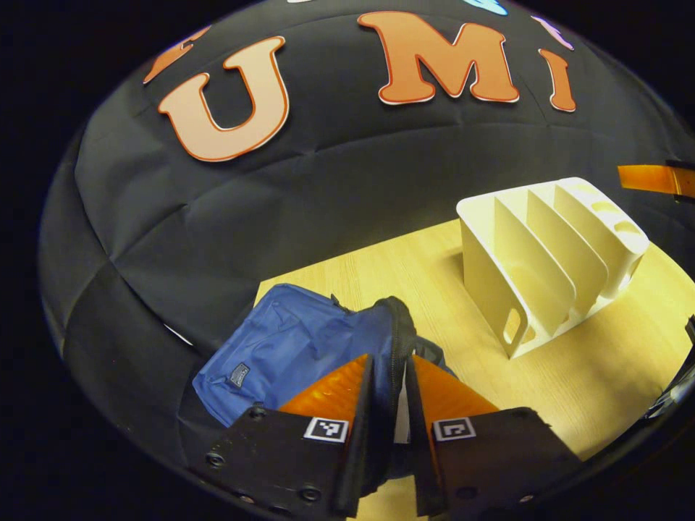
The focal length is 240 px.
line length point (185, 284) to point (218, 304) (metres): 0.13
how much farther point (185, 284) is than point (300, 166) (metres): 0.11
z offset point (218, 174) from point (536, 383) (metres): 0.23
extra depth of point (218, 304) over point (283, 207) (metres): 0.11
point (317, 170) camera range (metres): 0.47
